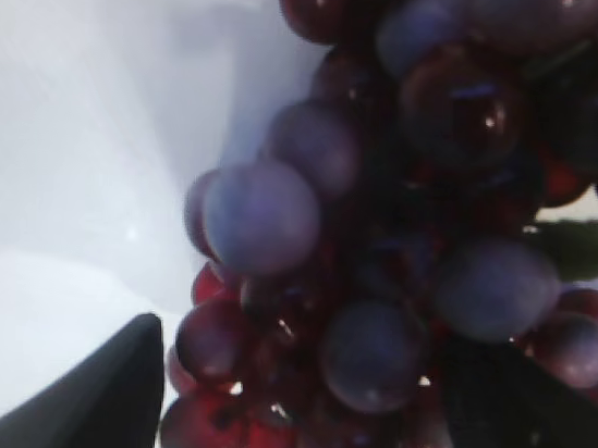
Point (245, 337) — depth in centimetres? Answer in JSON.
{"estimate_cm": 11.9}
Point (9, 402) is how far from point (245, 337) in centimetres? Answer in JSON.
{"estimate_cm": 11.5}
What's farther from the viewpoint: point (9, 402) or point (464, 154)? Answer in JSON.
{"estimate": "point (9, 402)"}
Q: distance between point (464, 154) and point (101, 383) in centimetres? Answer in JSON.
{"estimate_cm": 7.1}
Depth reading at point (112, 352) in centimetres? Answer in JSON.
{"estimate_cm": 9.9}
